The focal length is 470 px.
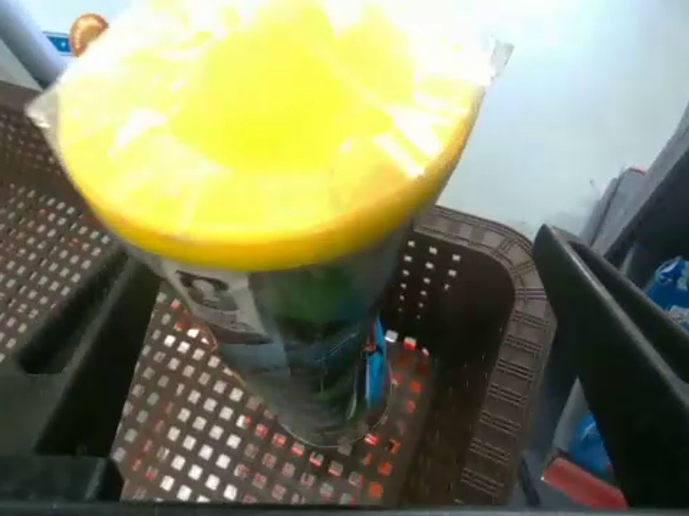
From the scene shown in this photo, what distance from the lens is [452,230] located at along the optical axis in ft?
0.729

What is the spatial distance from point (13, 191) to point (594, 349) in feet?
1.330

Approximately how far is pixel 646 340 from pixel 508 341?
10.8cm

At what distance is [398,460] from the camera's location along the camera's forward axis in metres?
0.261

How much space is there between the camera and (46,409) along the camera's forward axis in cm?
7.0

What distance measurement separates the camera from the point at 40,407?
7.0 centimetres

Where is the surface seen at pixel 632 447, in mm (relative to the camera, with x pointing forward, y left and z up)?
(91, -53, -35)

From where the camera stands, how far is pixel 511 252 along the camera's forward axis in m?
0.214

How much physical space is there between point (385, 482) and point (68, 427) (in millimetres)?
216

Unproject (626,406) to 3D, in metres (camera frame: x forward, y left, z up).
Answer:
(0.093, -0.053, -0.028)

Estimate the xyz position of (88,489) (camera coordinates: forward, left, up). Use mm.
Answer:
(60, 34, -31)

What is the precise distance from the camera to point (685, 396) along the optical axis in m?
0.079

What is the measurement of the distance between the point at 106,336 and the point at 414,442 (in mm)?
214

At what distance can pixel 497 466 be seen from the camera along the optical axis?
0.571 feet

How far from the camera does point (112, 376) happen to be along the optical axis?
90 millimetres

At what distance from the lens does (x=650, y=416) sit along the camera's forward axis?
0.086 metres
